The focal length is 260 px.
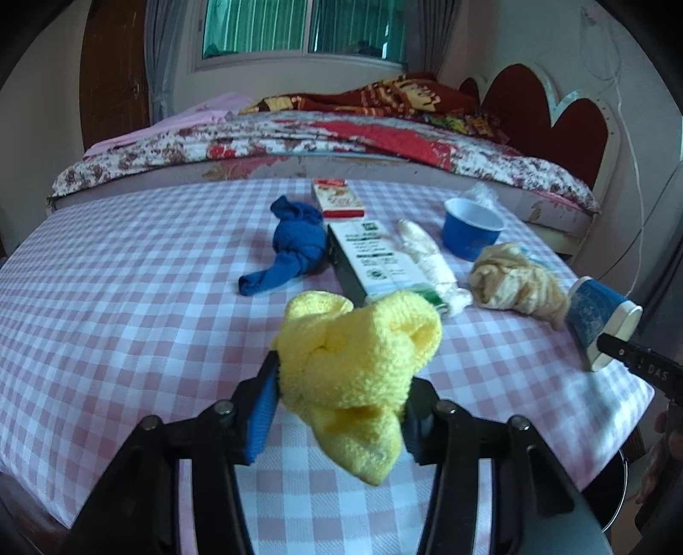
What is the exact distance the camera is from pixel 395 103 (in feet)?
3.67

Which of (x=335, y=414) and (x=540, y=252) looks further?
(x=540, y=252)

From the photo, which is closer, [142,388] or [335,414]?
[335,414]

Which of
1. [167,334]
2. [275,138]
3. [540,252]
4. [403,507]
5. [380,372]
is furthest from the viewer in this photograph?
[275,138]

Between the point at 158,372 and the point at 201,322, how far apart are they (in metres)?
0.06

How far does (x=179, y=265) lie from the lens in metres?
0.24

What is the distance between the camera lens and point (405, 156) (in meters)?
0.50

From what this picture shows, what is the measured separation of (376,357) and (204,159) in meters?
0.55

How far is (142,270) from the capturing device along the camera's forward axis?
0.752 ft

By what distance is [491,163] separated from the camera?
1.720ft

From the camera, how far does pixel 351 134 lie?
48.1 cm

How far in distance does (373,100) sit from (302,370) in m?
1.55

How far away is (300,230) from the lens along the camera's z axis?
0.741 ft

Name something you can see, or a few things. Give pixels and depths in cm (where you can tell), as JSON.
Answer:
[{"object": "yellow knitted cloth", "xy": [359, 363]}, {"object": "checkered table", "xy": [128, 299], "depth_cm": 19.6}]

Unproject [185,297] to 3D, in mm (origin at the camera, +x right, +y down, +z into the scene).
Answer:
(-133, 6, 207)

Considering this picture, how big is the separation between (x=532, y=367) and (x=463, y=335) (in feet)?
0.24

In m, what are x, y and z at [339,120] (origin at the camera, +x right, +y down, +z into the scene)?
(0.017, -0.521, 0.674)

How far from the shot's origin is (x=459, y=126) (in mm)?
1044
